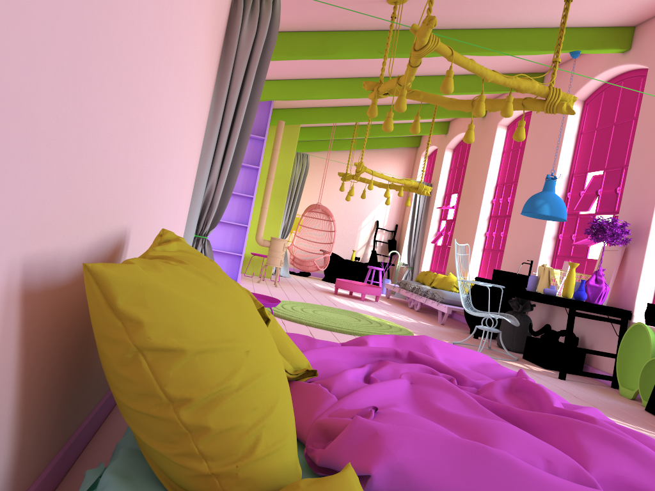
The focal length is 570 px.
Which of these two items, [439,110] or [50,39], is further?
[439,110]

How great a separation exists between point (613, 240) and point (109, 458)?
5495 millimetres

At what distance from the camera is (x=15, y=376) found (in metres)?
1.22

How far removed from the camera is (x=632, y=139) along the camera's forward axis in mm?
6722

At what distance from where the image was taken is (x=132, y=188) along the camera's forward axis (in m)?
2.05

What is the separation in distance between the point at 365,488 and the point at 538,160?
25.6ft

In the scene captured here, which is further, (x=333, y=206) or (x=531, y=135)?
(x=333, y=206)

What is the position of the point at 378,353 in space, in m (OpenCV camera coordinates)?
(0.24, 0.47, 2.64)

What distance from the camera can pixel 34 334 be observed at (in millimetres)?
1285

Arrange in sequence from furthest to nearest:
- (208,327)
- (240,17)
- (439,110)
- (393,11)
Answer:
1. (439,110)
2. (393,11)
3. (240,17)
4. (208,327)

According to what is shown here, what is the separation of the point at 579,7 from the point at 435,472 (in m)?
5.93

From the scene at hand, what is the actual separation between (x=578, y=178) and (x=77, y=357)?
7390 mm

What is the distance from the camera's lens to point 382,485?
1.49 meters

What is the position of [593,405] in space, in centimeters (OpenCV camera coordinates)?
(220, 127, 470)

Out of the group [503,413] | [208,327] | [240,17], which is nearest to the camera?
[208,327]

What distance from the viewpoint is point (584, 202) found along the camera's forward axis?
24.1 ft

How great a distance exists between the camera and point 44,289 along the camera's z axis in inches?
51.0

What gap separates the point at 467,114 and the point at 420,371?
901cm

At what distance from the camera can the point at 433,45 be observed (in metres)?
4.08

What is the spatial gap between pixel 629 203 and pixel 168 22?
5.68 meters

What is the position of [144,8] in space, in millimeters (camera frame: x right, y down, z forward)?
(-553, -735, 1712)

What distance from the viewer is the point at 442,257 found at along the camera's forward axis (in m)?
12.2

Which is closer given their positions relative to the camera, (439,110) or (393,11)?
(393,11)
